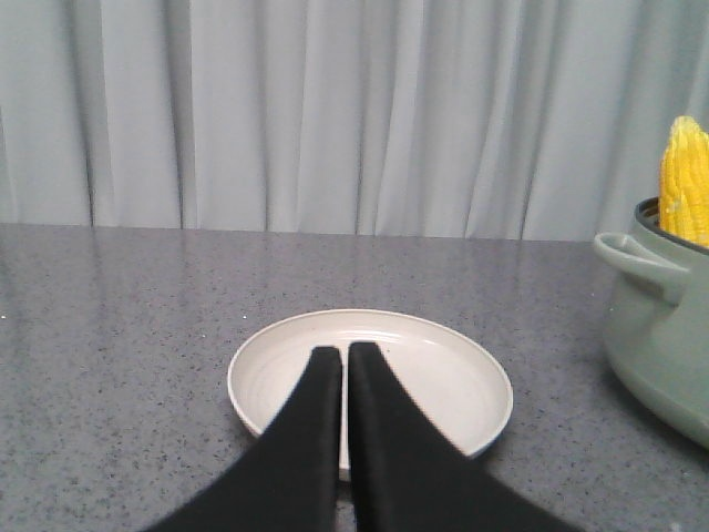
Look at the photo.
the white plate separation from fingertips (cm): 31
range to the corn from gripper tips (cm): 40
